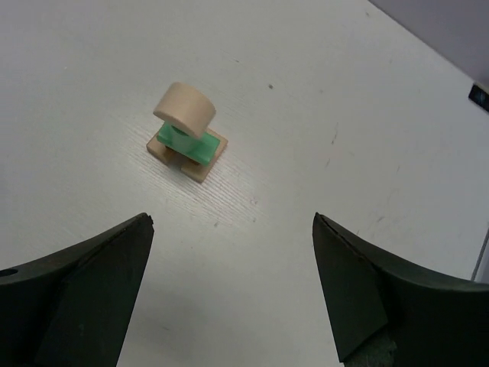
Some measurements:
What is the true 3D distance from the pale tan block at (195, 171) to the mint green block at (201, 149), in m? About 0.049m.
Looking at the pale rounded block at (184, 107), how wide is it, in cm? Best guess: 4.1cm.
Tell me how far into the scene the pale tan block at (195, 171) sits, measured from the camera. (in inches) Roughly 13.8in.
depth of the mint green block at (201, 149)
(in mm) 309mm from the camera.
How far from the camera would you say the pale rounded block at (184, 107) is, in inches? About 9.0in from the camera.
